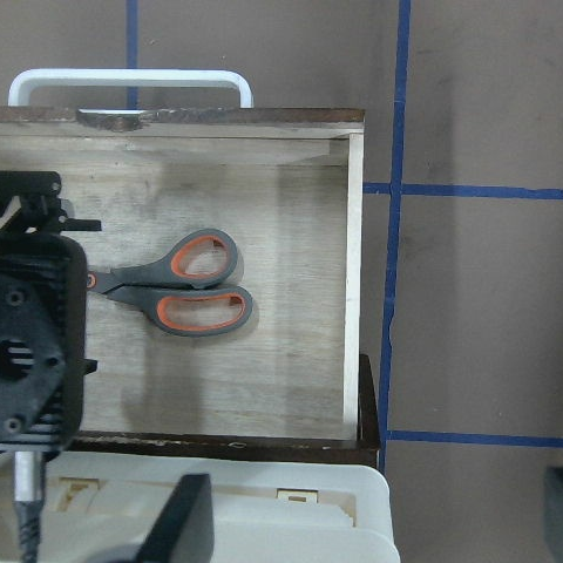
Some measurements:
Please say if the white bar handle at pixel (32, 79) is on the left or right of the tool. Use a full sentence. With the gripper as reference, the white bar handle at pixel (32, 79) sits to the left.
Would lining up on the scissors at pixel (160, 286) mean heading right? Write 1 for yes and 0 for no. 0
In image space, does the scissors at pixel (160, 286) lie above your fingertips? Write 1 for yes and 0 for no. 1.
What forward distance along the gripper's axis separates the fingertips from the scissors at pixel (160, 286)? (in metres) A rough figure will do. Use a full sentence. For the fingertips to be even with the scissors at pixel (160, 286), the arm must advance 0.24 metres.
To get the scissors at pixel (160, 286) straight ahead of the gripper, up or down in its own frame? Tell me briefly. Move up.
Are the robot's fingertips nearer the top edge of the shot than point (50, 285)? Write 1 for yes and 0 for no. 0.
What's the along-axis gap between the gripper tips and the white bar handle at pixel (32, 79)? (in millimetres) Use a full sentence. Moving straight along its axis, the tool tip reaches the level of the white bar handle at pixel (32, 79) after 218 millimetres.
